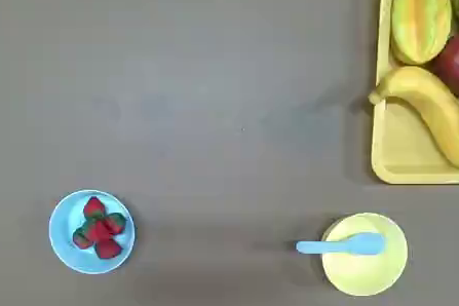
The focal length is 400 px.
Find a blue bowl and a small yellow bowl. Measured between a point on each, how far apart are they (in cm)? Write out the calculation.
Blue bowl: pixel (60, 231), depth ≈ 56.7 cm
Small yellow bowl: pixel (365, 276), depth ≈ 57.6 cm
Difference across the image ≈ 44.6 cm
Depth difference = 57.6 − 56.7 = 0.9 cm
Straight-line distance = √(difference across the image² + depth difference²) = √(44.6² + 0.9²) = 44.6 cm
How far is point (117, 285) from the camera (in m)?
0.611
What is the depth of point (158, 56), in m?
0.557
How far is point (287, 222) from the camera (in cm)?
59.2
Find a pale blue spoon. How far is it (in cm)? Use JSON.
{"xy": [342, 246], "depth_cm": 55.0}
